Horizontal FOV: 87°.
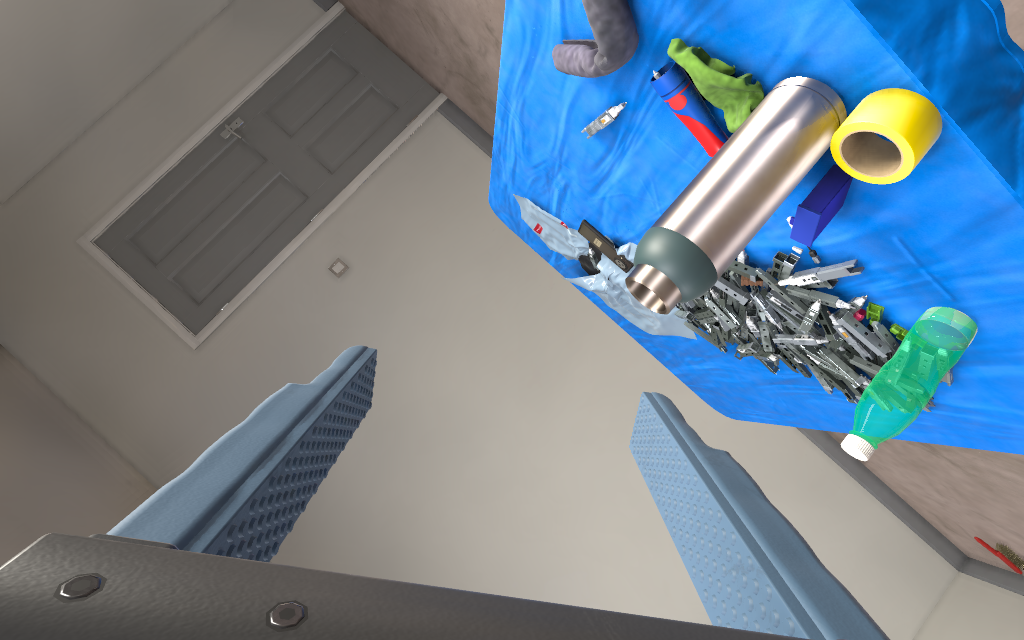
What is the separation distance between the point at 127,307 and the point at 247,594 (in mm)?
3574

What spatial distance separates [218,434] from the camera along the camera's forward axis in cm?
291.6

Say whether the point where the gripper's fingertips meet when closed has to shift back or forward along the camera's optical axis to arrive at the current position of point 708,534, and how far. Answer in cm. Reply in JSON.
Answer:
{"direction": "back", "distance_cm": 7.3}

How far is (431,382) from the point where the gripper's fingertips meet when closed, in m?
2.884

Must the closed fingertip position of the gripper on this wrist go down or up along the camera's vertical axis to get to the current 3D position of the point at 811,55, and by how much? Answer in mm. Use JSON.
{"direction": "up", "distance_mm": 286}

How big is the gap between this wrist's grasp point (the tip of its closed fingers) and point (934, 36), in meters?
0.534

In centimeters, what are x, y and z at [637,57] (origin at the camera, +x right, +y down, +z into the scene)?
(16.1, -33.7, 69.0)

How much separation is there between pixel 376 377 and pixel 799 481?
98.95 inches

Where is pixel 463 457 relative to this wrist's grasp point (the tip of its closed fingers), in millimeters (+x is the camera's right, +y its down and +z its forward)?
(-269, 738, 2792)

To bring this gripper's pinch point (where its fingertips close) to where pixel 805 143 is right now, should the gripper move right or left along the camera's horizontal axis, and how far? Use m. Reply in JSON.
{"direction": "right", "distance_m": 0.286}

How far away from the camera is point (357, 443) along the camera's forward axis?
2.965 m

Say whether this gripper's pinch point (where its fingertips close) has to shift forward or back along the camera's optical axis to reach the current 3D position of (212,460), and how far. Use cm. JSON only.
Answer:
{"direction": "back", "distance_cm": 9.5}

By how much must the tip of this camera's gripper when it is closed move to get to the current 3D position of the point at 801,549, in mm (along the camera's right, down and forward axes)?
(65, 19, -90)

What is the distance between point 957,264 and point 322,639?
0.741 m

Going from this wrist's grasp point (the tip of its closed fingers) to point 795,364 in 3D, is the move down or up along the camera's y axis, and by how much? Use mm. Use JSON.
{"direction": "down", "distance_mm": 54}

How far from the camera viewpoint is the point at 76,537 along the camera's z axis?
70mm

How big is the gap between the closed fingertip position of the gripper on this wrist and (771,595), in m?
0.118

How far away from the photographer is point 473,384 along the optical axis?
305.2 centimetres

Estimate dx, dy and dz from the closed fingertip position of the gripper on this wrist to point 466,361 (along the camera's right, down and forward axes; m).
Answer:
(-0.258, 0.207, 2.860)

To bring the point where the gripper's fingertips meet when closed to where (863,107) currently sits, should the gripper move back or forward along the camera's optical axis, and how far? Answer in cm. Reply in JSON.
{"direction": "forward", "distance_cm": 28.9}
